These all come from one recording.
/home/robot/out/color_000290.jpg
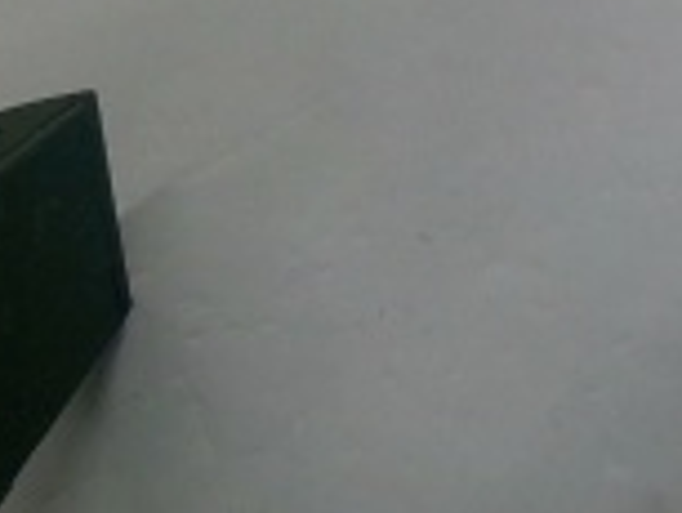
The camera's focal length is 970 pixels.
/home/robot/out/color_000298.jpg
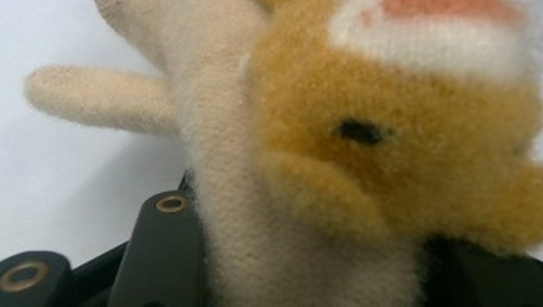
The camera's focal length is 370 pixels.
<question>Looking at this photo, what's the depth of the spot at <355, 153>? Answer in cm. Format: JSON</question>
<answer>{"answer_cm": 6.2}</answer>
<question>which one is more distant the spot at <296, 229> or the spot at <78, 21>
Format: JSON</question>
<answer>{"answer": "spot at <78, 21>"}</answer>
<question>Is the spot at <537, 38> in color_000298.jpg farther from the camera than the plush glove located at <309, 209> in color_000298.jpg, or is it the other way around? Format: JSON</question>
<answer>{"answer": "spot at <537, 38> in color_000298.jpg"}</answer>
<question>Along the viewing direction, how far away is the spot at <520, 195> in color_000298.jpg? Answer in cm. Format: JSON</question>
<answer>{"answer_cm": 6.6}</answer>
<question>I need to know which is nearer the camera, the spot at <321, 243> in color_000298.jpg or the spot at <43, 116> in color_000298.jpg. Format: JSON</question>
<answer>{"answer": "spot at <321, 243> in color_000298.jpg"}</answer>
